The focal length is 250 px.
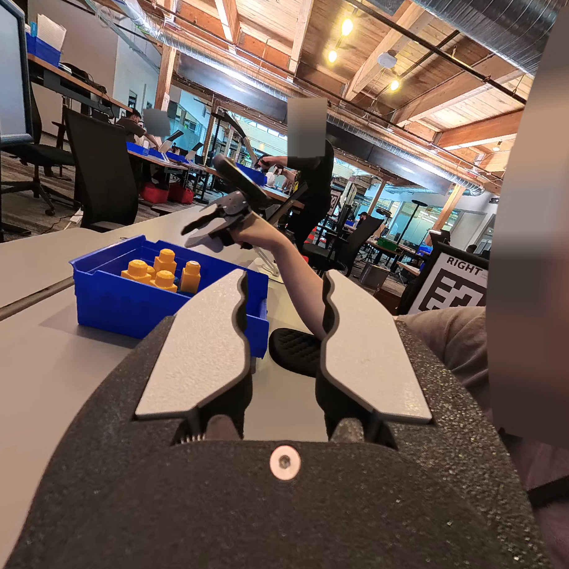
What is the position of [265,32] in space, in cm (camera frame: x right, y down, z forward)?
(-33.7, -449.6, 453.0)

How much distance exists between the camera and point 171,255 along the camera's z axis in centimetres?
49.0

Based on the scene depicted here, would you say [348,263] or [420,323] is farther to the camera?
[348,263]

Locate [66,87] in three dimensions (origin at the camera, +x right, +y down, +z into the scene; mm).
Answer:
(-1524, -1376, 1795)

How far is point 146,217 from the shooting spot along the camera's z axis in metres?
3.420

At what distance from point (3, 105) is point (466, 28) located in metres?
2.910

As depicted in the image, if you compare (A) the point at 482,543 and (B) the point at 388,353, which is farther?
(B) the point at 388,353

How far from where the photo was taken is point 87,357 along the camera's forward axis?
0.331m

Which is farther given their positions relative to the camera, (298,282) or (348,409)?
(298,282)

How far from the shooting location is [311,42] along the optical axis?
4.254m

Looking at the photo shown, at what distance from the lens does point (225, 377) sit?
0.070 metres

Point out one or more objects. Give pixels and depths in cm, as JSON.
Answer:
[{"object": "blue bin", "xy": [120, 302], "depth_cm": 36.1}, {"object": "marker board", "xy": [448, 289], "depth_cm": 75.7}]

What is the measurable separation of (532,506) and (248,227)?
53.3 cm

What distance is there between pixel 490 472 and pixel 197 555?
0.058 meters

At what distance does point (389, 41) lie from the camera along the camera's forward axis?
316.7cm

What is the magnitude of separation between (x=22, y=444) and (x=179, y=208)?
4.860 metres

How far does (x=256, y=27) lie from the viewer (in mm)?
4509

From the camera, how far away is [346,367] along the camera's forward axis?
7.4 centimetres
